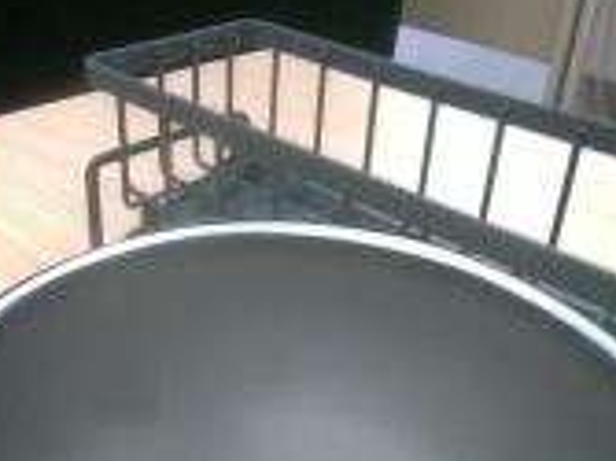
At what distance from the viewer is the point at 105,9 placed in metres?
1.177

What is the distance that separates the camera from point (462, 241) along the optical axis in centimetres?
20.4

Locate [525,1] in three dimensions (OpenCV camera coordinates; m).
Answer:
(0.446, -0.477, 1.755)

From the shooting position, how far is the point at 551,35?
1744mm

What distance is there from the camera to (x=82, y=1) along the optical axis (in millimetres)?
1138

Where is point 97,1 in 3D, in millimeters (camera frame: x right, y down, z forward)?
(-312, -339, 1162)

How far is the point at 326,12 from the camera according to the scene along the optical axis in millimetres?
1510

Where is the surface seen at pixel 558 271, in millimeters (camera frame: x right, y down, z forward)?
(55, 9, 189)

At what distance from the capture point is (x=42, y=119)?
1.697 ft

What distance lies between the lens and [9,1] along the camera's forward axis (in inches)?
40.61

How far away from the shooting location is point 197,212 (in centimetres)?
34.0

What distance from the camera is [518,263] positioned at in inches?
7.68
